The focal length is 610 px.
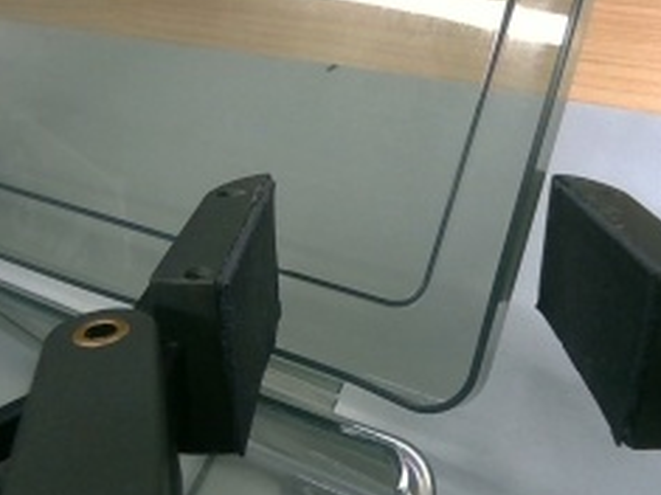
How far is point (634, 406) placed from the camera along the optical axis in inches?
2.99

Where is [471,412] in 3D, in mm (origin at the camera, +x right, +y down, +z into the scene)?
(28, 32, 118)

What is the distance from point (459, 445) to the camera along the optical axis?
115 mm

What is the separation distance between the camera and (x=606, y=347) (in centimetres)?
8.2

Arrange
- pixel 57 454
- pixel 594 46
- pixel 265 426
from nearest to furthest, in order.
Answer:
pixel 57 454
pixel 265 426
pixel 594 46

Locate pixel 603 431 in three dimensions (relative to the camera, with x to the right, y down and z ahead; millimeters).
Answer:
(50, 34, 109)

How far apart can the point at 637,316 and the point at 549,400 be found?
4.6 cm

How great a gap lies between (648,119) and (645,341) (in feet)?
0.305

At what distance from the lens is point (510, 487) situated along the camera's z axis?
0.109 metres

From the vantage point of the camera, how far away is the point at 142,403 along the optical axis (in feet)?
0.209

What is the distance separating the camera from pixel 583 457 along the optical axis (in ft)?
0.354

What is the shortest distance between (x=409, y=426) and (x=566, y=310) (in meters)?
0.042

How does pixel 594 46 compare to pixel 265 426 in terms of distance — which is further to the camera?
pixel 594 46

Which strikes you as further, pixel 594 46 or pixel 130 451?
pixel 594 46

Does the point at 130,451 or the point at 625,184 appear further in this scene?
the point at 625,184

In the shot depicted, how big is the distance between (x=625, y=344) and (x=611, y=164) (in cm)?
7.7

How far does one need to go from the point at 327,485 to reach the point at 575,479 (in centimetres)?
4.5

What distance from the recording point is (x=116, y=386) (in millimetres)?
66

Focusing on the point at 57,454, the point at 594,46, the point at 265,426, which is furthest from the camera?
the point at 594,46

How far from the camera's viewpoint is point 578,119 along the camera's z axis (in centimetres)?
15.1

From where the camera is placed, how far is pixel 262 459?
123mm

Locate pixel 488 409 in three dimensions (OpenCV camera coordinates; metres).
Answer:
(0.031, 0.032, 0.118)
